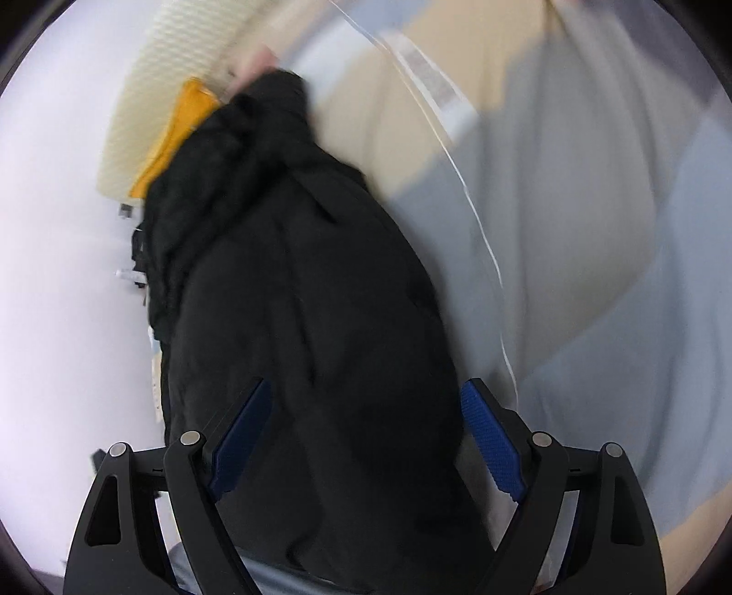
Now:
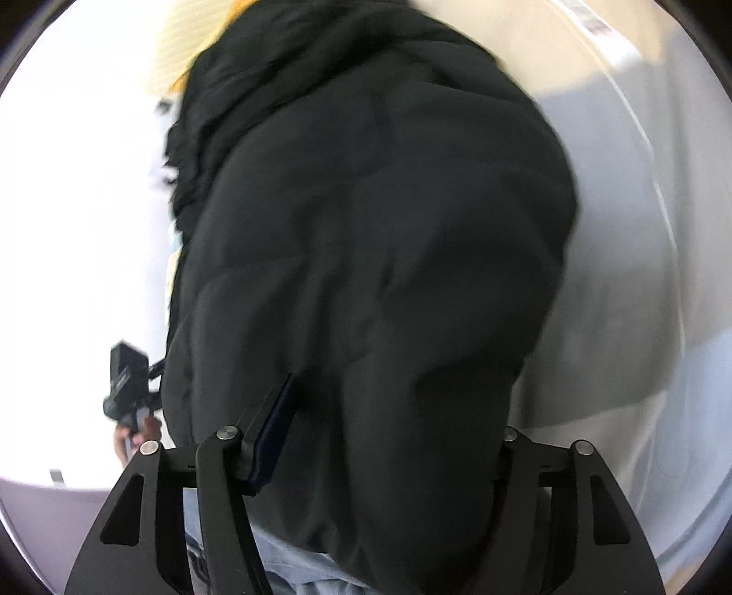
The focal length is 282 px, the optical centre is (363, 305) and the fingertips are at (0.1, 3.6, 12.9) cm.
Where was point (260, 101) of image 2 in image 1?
[203, 233]
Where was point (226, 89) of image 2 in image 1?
[178, 221]
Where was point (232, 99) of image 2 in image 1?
[183, 230]
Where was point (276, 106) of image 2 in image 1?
[215, 236]
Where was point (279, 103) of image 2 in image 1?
[217, 233]
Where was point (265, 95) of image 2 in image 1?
[206, 228]
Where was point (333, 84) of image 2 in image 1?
[251, 217]
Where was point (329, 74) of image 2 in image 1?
[247, 206]
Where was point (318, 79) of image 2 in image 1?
[240, 211]
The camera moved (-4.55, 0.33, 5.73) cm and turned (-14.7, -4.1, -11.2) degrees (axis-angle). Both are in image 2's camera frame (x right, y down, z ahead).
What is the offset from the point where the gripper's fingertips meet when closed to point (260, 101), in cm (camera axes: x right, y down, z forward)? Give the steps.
Match in image 1: (203, 233)
Lens distortion: too large to triangulate
Depth ≈ 17.9 cm
Right of the camera ≈ -8.7 cm
Down from the camera ≈ -17.1 cm
Offset = (right, down, depth) - fingertips = (-8.7, -17.1, 17.9) - (0.1, 3.6, 12.9) = (-8.8, -20.7, 5.0) cm
Is that point where the fingertips would close? no
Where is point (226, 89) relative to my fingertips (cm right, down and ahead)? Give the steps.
Match in image 1: (178, 221)
Lens distortion: too large to triangulate
Depth ≈ 17.5 cm
Right of the camera ≈ -12.4 cm
Down from the camera ≈ -19.6 cm
Offset = (right, down, depth) - fingertips = (-12.4, -19.6, 17.5) - (0.1, 3.6, 12.9) = (-12.5, -23.2, 4.6) cm
Is that point where the fingertips would close? no
